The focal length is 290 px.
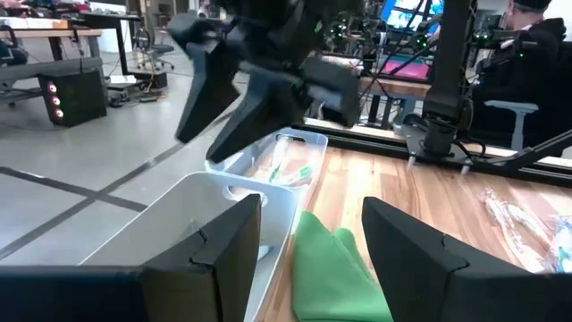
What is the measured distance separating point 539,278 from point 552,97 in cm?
178.9

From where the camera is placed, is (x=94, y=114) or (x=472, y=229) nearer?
(x=472, y=229)

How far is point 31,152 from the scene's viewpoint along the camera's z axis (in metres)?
2.385

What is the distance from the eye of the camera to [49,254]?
1432 mm

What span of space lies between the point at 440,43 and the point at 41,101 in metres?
4.417

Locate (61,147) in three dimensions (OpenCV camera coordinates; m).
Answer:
(-1.994, -0.142, 2.518)

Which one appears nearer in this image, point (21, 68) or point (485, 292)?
point (485, 292)

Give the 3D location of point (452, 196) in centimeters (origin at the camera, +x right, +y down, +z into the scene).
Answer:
(29.2, 5.9, 51.0)

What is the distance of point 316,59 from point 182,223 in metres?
0.254

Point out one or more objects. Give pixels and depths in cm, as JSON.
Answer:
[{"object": "white bin", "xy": [180, 215], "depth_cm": 34.1}]

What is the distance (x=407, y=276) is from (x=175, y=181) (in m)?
2.277

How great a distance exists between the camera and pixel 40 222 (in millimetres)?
1641

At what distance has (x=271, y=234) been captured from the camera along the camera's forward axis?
35.4cm

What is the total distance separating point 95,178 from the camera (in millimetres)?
2117

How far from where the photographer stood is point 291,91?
0.655 ft

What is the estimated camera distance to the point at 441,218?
44.9cm

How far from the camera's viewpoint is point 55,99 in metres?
2.836

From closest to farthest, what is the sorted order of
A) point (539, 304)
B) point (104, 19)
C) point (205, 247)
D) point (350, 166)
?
1. point (539, 304)
2. point (205, 247)
3. point (350, 166)
4. point (104, 19)
